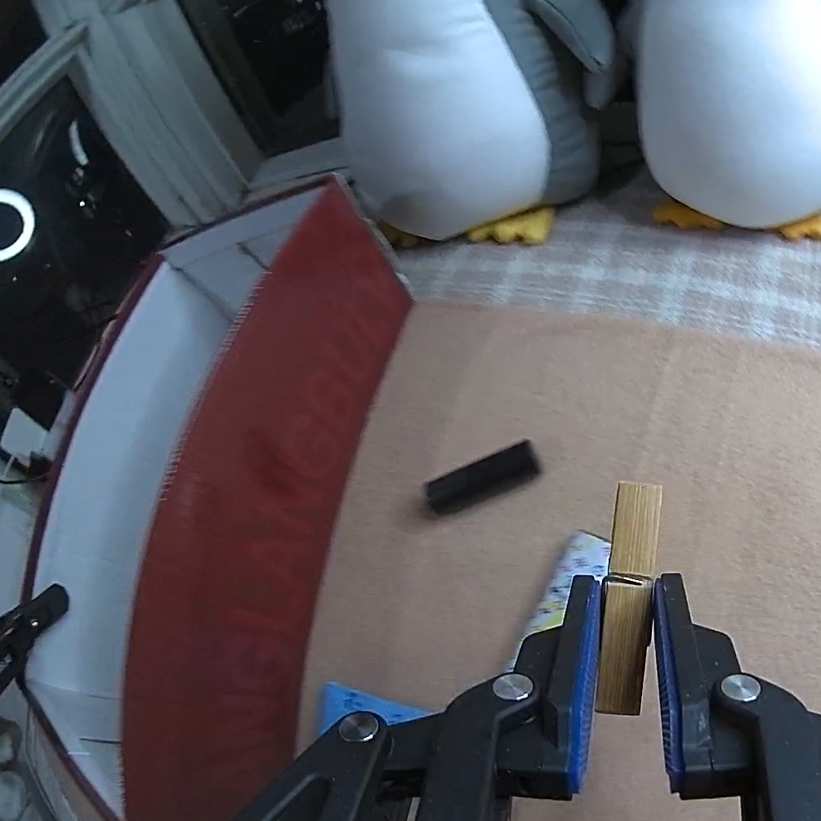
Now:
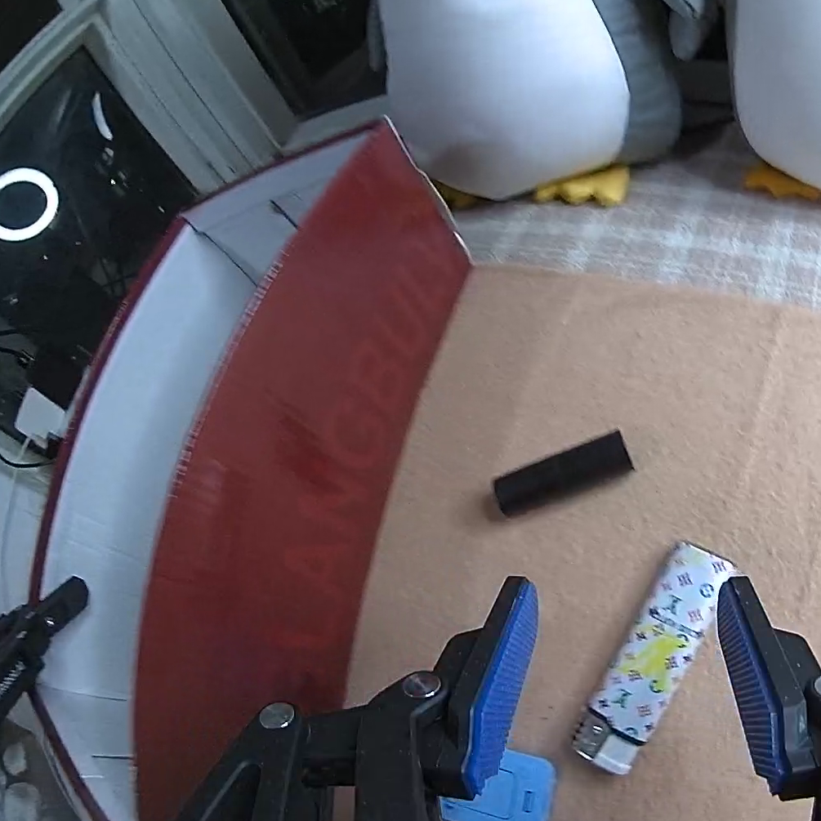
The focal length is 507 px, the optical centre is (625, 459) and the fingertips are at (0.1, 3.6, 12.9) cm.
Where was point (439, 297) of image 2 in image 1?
[383, 330]
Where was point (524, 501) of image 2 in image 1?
[451, 502]
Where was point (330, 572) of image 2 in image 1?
[291, 567]
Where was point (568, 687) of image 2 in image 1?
[488, 660]
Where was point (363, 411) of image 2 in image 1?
[319, 428]
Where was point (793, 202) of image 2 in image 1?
[697, 232]
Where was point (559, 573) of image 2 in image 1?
[481, 563]
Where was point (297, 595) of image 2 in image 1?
[263, 586]
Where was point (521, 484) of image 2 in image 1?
[449, 487]
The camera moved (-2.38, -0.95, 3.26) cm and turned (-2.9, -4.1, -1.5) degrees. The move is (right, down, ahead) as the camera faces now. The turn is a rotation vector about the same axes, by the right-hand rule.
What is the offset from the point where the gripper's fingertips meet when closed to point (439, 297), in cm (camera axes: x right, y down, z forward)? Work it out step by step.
Same point in image 1: (383, 330)
Lens distortion: too large to triangulate
Depth ≈ 22.4 cm
Right of the camera ≈ -9.0 cm
Down from the camera ≈ -7.8 cm
Offset = (right, down, depth) - fingertips = (-9.0, -7.8, 22.4) - (0.1, 3.6, 12.9) = (-9.1, -11.4, 9.5) cm
Between the fingers? no
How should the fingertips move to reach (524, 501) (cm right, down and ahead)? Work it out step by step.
Same point in image 1: (451, 502)
Lens distortion: too large to triangulate
Depth ≈ 18.4 cm
Right of the camera = (x - centre x) · depth / focal length = (524 - 625) · 18.4 / 507 = -3.7 cm
Down from the camera = (y - centre y) · depth / focal length = (501 - 459) · 18.4 / 507 = 1.5 cm
Offset = (right, down, depth) - fingertips = (-3.7, 1.5, 18.4) - (0.1, 3.6, 12.9) = (-3.8, -2.1, 5.5) cm
Between the fingers? no
